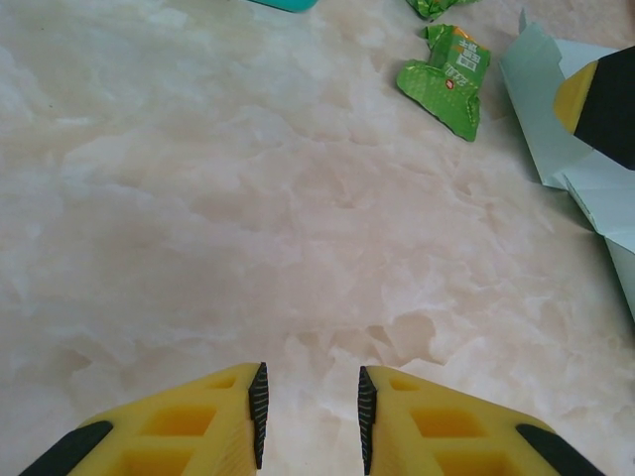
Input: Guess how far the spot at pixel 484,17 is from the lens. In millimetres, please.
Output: 327 mm
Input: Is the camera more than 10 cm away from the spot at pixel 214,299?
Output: Yep
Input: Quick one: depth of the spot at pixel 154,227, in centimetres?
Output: 17.5 cm
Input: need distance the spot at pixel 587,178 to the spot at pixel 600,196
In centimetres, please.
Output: 1.7 cm
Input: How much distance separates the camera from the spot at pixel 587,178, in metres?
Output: 0.299 m
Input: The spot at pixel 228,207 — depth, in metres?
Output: 0.191 m
